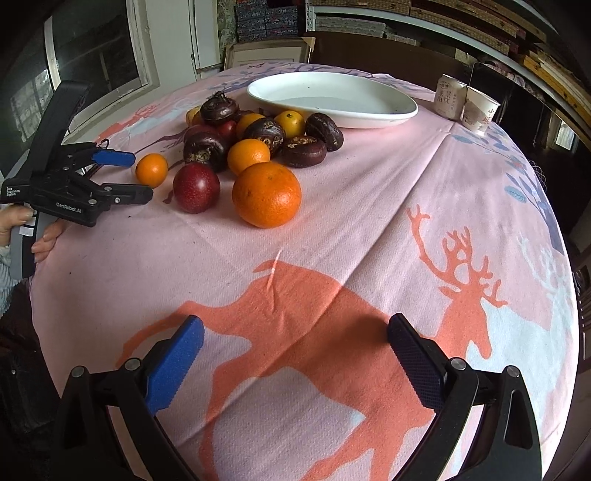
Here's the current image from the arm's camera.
(1) Of the small orange near [265, 192] and the dark fruit near [321, 125], which is a longer way from the camera?
Solution: the dark fruit
(2) How about the small orange near [265, 192], does it exceed 30 mm across?
Solution: yes
(3) Estimate the camera's range to the plate. A rough figure will do.
Solution: 304 mm
